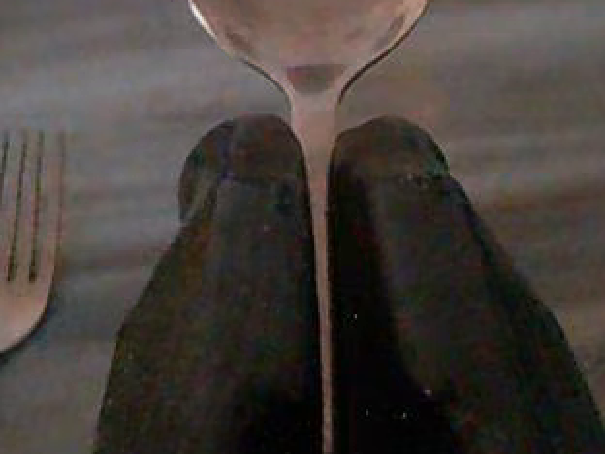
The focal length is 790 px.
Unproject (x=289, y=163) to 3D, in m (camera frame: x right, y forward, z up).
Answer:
(-0.001, 0.085, 0.007)

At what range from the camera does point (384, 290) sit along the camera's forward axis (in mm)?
67

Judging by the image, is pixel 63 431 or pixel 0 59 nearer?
pixel 63 431

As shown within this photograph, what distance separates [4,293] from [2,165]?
0.065m

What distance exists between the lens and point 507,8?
12.79 inches

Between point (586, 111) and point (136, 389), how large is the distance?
230 mm

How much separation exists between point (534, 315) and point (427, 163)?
22 millimetres

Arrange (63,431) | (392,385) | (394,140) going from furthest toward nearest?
1. (63,431)
2. (394,140)
3. (392,385)

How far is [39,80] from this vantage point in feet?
0.979

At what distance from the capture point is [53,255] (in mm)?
213

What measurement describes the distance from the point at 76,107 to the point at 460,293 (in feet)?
0.784

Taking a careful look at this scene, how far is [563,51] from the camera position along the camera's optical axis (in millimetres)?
293

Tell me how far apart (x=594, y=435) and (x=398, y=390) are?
1.5cm

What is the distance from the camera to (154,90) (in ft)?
0.942

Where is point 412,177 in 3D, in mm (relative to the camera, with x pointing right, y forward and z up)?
(11, 78, 5)

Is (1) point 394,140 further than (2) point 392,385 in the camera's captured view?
Yes

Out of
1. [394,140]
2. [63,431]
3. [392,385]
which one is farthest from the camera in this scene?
[63,431]

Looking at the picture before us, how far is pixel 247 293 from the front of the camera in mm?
64

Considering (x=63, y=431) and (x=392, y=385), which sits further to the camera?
(x=63, y=431)

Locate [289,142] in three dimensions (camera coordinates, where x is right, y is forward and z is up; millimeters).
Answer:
(-2, 95, 10)

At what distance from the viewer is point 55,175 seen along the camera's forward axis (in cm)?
24.4

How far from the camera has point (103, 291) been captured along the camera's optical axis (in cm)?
20.2

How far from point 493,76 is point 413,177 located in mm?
218
